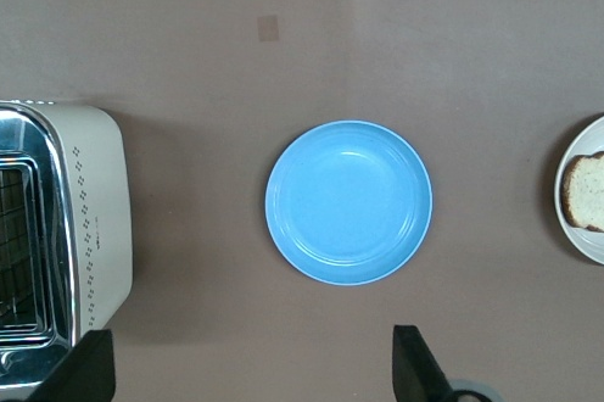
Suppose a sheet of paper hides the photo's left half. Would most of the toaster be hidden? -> yes
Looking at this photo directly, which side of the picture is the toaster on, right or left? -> left
